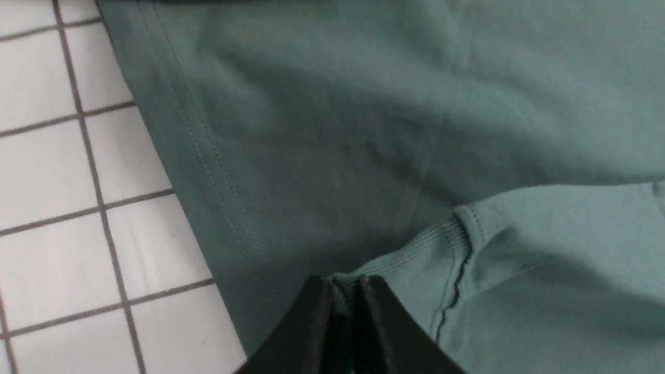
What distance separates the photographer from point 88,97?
21.0cm

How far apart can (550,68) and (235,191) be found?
140mm

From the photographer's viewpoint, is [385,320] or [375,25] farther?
[375,25]

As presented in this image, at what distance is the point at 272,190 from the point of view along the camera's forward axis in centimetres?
19.0

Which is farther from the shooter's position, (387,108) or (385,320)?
(387,108)

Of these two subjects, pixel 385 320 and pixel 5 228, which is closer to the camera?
pixel 385 320

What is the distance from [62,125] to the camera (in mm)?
203

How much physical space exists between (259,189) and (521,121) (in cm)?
10.9

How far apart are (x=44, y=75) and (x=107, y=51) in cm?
2.8

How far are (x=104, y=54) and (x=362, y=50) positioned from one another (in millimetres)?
118

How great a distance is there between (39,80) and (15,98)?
1.3 cm

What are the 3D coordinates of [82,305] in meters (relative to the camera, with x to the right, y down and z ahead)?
(-0.103, 0.046, 0.193)

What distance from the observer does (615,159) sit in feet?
0.628

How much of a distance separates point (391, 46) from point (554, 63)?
0.068m

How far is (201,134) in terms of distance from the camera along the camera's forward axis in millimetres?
192

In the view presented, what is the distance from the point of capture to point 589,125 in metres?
0.192

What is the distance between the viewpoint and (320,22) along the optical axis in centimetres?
19.6

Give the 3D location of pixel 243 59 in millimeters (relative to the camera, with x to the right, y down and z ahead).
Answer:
(-37, -54, 192)

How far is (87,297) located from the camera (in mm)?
193

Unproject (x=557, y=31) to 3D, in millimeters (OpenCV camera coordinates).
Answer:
(94, -68, 200)

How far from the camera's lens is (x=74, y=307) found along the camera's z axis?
0.632ft
